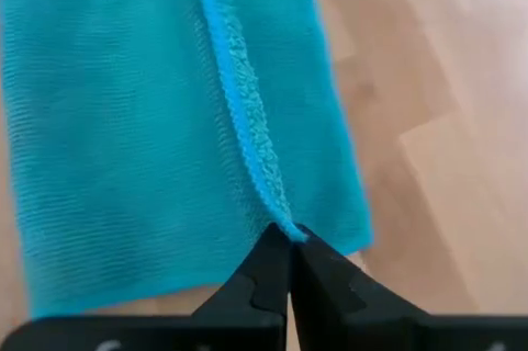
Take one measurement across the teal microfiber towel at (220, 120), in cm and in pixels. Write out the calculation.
Actual size ≈ 14.6 cm
Opposite edges: (11, 152), (337, 103)
Size in pixels = √((337 − 11)² + (152 − 103)²) = 330 px
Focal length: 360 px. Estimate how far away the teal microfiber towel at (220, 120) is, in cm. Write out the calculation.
Distance = focal length × actual size ÷ size in pixels = 360 × 14.6 ÷ 330 = 15.9 cm
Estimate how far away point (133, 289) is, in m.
0.14
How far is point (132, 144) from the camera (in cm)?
15.1
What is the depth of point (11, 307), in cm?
13.5
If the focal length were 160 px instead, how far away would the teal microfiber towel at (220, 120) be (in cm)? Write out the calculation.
Distance = focal length × actual size ÷ size in pixels = 160 × 14.6 ÷ 330 = 7.1 cm
